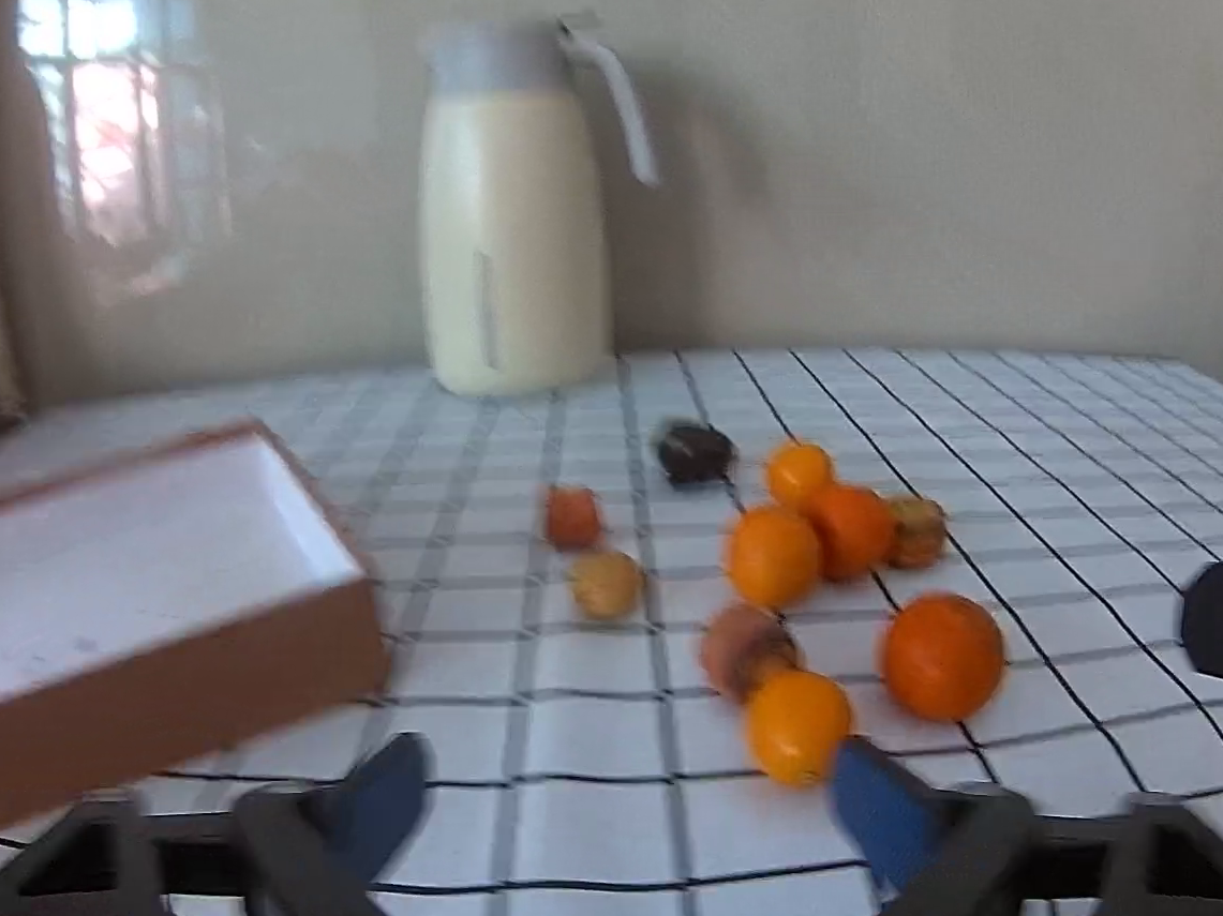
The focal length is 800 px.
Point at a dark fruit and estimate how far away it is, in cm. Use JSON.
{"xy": [694, 451], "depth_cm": 39.8}
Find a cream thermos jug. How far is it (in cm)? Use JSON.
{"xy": [515, 223], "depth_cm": 50.0}
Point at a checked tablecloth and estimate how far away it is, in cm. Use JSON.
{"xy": [1061, 480], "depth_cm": 41.1}
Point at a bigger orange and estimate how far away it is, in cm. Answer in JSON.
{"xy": [943, 657], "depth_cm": 23.0}
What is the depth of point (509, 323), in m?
0.524
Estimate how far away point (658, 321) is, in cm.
66.7
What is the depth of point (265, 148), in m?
0.582
